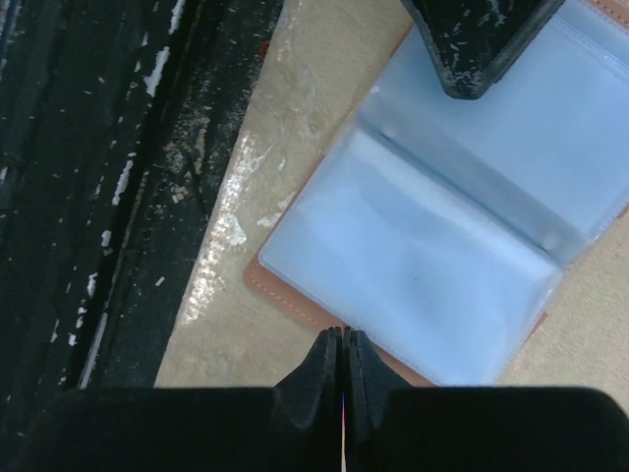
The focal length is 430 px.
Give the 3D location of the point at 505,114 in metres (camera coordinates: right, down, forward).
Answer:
(0.067, -0.042, 0.143)

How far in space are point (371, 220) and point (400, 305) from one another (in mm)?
34

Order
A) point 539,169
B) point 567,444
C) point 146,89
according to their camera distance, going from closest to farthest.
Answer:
1. point 567,444
2. point 539,169
3. point 146,89

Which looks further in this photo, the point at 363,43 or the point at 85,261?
the point at 85,261

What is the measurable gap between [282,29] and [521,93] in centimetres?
9.1

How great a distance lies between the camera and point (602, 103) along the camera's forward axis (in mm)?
136

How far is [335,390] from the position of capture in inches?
3.31

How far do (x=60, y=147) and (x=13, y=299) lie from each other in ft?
0.223

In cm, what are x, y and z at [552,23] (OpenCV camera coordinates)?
(8.0, -7.2, 13.7)

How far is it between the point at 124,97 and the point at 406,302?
0.442 feet

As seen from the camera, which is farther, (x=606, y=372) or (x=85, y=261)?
(x=85, y=261)

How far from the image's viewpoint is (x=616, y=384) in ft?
0.519

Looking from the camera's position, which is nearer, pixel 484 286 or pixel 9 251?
pixel 484 286

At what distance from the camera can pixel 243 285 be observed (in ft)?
0.580

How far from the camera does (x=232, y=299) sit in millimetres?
178

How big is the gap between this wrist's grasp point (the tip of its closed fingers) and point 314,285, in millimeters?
28

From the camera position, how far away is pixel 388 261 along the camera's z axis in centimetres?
15.8

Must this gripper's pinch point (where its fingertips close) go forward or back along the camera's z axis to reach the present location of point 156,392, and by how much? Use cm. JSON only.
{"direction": "back", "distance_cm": 11.1}

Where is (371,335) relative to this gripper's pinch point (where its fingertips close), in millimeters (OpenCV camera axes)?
(12, 1, 16)

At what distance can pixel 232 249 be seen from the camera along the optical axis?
0.176m

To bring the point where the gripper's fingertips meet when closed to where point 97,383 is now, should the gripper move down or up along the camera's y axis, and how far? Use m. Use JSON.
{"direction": "down", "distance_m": 0.027}

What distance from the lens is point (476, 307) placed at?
6.09 inches

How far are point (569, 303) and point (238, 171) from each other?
0.459 ft

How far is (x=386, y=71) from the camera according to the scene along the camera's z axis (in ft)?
0.497

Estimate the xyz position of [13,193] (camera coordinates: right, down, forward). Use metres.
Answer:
(-0.122, -0.017, 0.183)

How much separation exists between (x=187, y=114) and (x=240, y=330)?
9.1cm

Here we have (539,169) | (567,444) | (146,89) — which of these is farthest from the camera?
(146,89)
